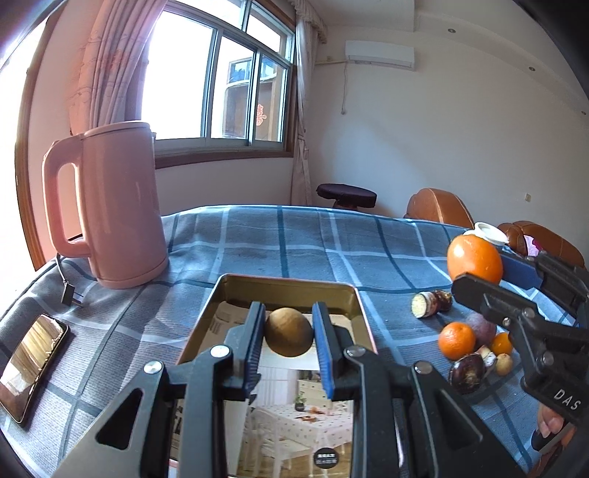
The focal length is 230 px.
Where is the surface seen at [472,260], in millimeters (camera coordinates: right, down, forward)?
(100, 5, 91)

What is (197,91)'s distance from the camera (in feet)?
3.51

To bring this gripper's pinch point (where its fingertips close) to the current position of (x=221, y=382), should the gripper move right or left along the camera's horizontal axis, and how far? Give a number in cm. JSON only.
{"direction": "left", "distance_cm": 2.3}

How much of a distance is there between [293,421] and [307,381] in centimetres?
4.2

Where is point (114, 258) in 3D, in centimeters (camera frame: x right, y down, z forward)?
(-24.1, 1.0, 24.6)

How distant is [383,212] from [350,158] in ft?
2.38

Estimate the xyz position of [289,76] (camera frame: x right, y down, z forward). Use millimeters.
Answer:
(21, -1831, 1824)

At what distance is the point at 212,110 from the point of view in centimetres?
120.2

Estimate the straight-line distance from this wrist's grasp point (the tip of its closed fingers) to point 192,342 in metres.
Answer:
0.09

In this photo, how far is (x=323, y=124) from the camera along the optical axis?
2.29 meters

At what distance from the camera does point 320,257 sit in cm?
37.0

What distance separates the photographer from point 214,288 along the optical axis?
21.3 cm

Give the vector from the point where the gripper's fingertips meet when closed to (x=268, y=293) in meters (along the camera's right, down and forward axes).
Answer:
(-0.021, 0.013, 0.121)

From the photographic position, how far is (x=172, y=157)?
1.01 m

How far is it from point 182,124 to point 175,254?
1157 mm

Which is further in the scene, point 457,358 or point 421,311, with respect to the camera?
point 421,311

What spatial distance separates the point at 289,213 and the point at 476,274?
36.8cm

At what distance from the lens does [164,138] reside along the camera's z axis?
3.334 feet

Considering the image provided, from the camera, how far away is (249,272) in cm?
33.1

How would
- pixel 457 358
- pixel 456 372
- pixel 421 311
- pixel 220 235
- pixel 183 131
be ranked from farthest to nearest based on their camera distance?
1. pixel 183 131
2. pixel 220 235
3. pixel 421 311
4. pixel 457 358
5. pixel 456 372

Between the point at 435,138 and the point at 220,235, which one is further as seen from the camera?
the point at 435,138

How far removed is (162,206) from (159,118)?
0.51 m

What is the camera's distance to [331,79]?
2.02m

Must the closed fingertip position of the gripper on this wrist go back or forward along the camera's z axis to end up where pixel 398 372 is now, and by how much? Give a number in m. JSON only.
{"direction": "back", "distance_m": 0.063}

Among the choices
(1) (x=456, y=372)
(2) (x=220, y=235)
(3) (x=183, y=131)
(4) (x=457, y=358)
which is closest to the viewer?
(1) (x=456, y=372)

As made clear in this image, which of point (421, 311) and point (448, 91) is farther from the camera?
point (448, 91)

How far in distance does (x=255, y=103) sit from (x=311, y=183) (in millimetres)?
1272
